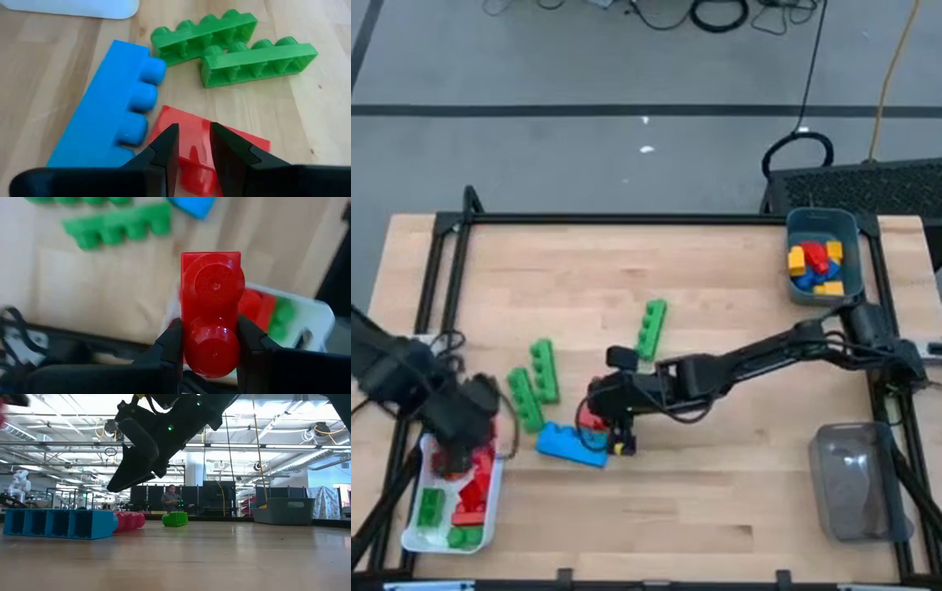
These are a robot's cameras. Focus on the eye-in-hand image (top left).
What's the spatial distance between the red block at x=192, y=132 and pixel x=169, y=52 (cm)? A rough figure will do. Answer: 10 cm
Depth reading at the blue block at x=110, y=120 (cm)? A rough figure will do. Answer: 14 cm
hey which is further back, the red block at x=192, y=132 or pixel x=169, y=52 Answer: pixel x=169, y=52
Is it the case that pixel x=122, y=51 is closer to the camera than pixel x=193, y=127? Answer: no
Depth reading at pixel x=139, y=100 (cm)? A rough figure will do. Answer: 16 cm
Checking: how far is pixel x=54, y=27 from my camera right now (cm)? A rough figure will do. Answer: 22 cm
